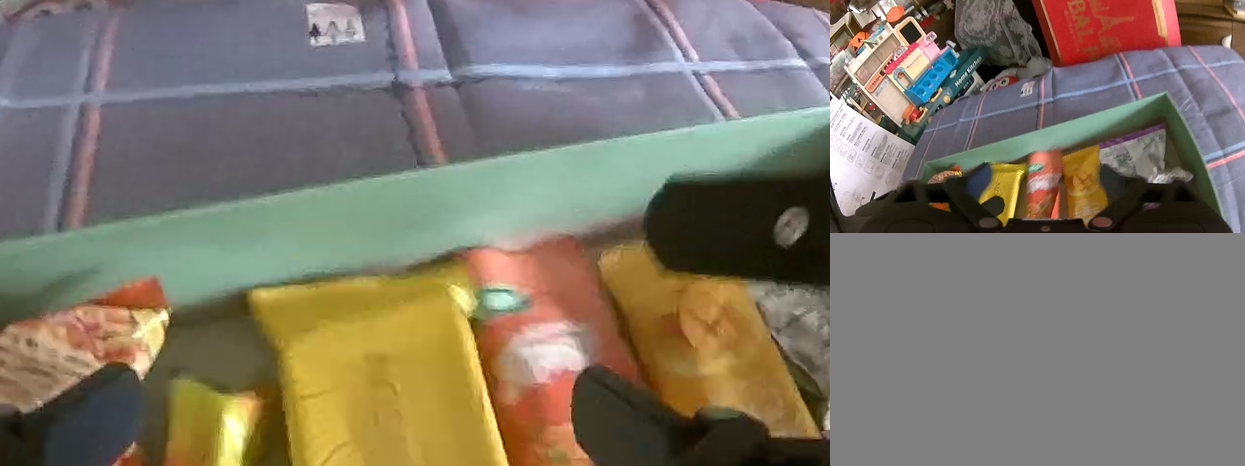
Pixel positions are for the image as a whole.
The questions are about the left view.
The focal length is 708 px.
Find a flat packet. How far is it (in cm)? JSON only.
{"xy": [394, 417], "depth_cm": 19.3}
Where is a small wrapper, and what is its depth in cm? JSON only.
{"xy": [210, 465], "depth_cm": 17.9}
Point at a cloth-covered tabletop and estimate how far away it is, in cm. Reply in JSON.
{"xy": [252, 84], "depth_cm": 32.5}
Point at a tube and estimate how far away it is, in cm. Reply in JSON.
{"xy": [537, 350], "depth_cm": 21.5}
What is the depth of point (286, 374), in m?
0.202
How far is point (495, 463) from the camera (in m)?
0.183
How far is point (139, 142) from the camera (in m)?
0.300
